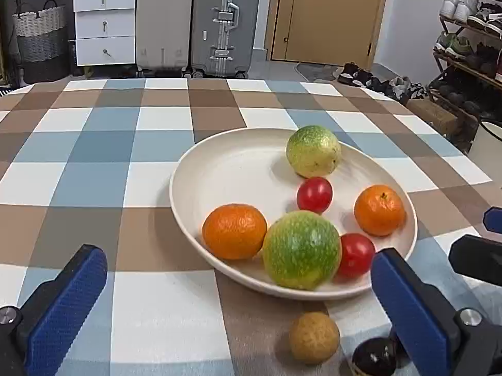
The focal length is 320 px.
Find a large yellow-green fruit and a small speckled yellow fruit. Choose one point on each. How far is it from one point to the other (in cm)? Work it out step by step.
Large yellow-green fruit: pixel (314, 150), depth ~ 33.4 cm
Small speckled yellow fruit: pixel (314, 333), depth ~ 17.5 cm
Gap in the image plane ~ 12.4 cm
Depth gap = 33.4 - 17.5 = 15.9 cm
Distance = sqrt(gap in the image plane**2 + depth gap**2) = sqrt(12.4**2 + 15.9**2) = 20.2 cm
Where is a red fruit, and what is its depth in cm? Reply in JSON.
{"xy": [314, 194], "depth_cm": 29.6}
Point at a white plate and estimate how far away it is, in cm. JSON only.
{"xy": [234, 166], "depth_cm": 35.6}
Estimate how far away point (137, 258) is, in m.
0.250
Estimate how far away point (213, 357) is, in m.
0.184
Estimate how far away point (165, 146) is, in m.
0.391
